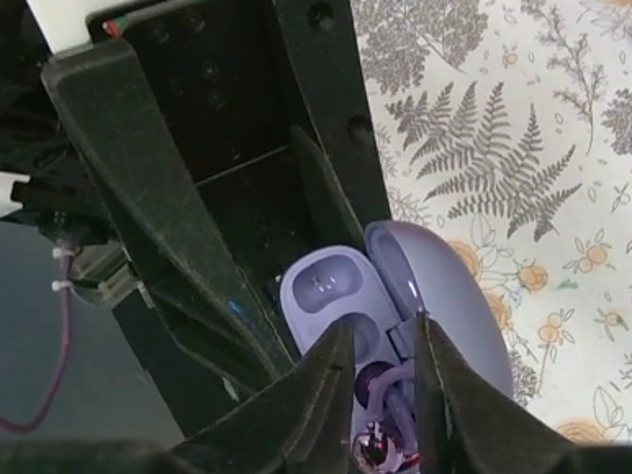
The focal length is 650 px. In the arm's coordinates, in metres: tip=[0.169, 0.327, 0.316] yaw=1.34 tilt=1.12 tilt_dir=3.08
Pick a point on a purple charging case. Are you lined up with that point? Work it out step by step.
Purple charging case: pixel (410, 276)
Going straight down, the gripper lands at: (539, 373)
Error right in the image ~ 0.006 m, after correcting for the viewing angle (in raw pixels, the point is left of the landing spot)
Error up in the image ~ 0.014 m
Image right, in the arm's axes = (cos(yaw), sin(yaw)) = (cos(1.34), sin(1.34)) = (0.229, 0.973)
Image up, in the arm's axes = (-sin(yaw), cos(yaw)) = (-0.973, 0.229)
Move = error right * image right + error up * image up = 0.006 * (0.229, 0.973) + 0.014 * (-0.973, 0.229) = (-0.012, 0.009) m
New position = tip + move = (0.169, 0.327) + (-0.012, 0.009) = (0.157, 0.336) m
Distance to move = sqrt((-0.012)**2 + 0.009**2) = 0.015 m
Lined up (within 0.02 m)? 0.015 < 0.02, so yes
